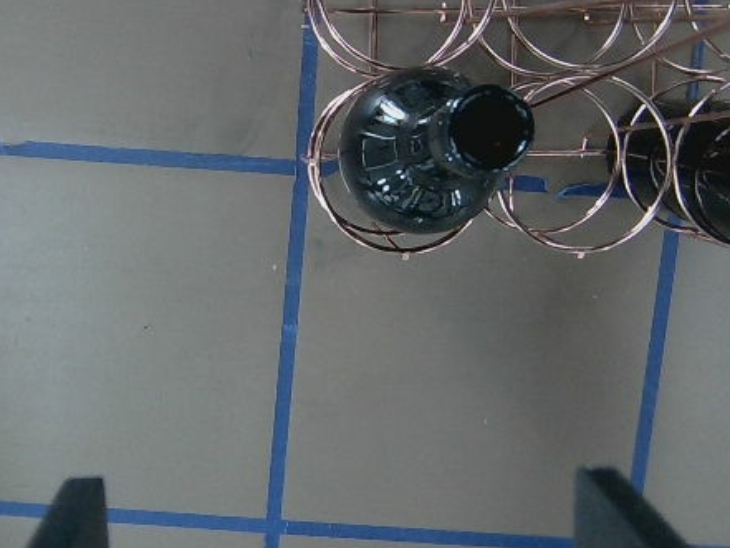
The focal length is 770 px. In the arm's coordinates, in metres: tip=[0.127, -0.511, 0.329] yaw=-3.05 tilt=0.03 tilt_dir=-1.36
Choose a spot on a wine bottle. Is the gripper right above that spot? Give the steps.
Wine bottle: pixel (431, 139)
Where the gripper would land: (301, 265)
Gap right in the image ≈ 0.038 m
Gap up in the image ≈ 0.074 m
Image right, in the arm's axes = (cos(yaw), sin(yaw)) = (cos(-3.05), sin(-3.05)) = (-0.996, -0.091)
Image up, in the arm's axes = (-sin(yaw), cos(yaw)) = (0.091, -0.996)
Move = gap right · image right + gap up · image up = 0.038 · (-0.996, -0.091) + 0.074 · (0.091, -0.996) = (-0.031, -0.077) m
Goal = tip + move = (0.127, -0.511) + (-0.031, -0.077) = (0.096, -0.588) m
Length of the move = √((-0.031)² + (-0.077)²) = 0.083 m
Lined up (within 0.02 m)? 0.083 ≥ 0.02, so no
